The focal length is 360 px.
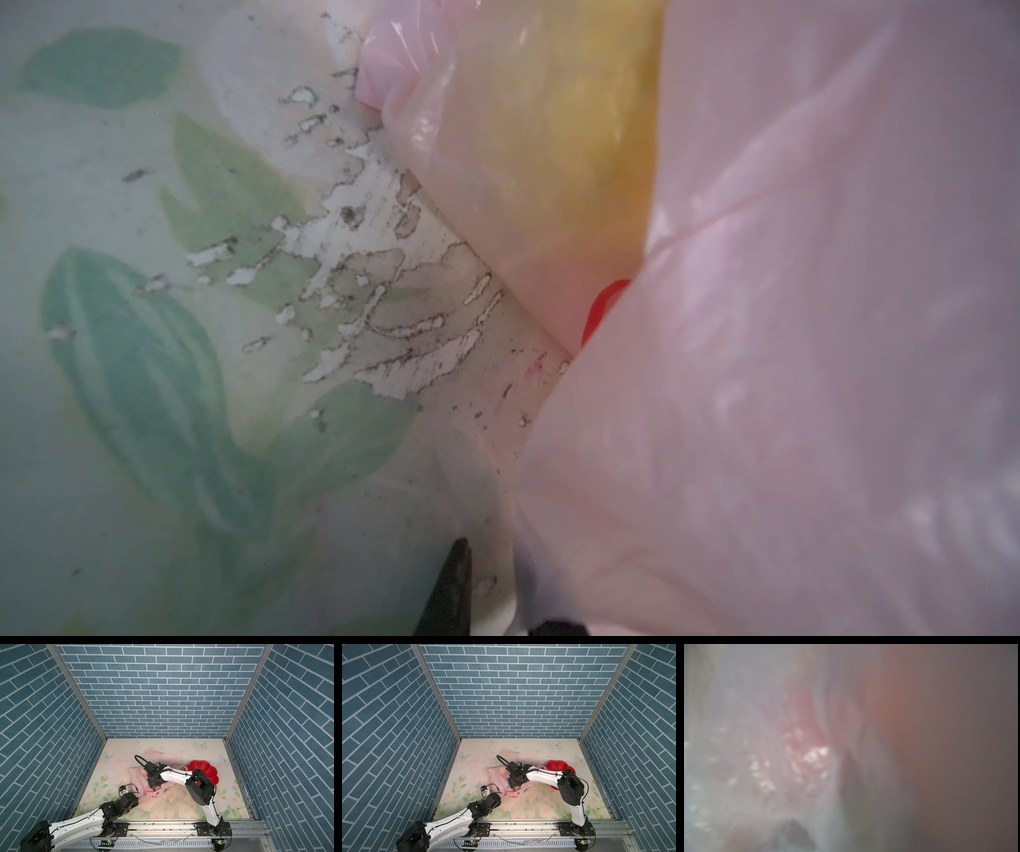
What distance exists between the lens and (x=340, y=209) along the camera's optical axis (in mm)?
93

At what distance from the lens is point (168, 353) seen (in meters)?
0.08

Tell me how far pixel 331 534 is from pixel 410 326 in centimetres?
5.1

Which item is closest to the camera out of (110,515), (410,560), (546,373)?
(110,515)

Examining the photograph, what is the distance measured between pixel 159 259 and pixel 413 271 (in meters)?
0.06

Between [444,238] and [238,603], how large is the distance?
95 mm

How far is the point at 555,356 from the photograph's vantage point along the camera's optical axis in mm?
118

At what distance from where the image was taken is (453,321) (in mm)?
103

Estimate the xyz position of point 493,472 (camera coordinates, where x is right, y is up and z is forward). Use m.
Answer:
(-0.001, -0.034, 0.105)

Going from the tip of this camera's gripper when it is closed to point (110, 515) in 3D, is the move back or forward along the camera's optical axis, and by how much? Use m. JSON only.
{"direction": "back", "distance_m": 0.024}

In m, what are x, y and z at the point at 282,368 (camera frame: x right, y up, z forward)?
(-0.051, -0.005, 0.085)

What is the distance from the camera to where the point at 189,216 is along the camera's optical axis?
3.13 inches

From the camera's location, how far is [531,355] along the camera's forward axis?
114 mm

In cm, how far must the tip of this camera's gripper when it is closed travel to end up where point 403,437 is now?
3.7

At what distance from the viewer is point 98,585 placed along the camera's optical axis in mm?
69

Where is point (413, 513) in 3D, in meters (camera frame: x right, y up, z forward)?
(-0.022, -0.041, 0.094)

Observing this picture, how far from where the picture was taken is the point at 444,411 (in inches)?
3.95

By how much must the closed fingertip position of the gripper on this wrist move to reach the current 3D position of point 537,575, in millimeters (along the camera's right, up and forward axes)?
(10, 3, -14)

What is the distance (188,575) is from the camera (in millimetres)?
74

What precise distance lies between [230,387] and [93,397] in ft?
0.07

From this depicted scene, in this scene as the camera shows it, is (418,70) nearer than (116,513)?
No

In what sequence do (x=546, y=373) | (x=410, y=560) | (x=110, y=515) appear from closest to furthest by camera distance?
1. (x=110, y=515)
2. (x=410, y=560)
3. (x=546, y=373)

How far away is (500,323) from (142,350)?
0.08 meters

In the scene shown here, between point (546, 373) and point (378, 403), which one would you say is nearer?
point (378, 403)

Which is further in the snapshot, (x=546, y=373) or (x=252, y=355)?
(x=546, y=373)
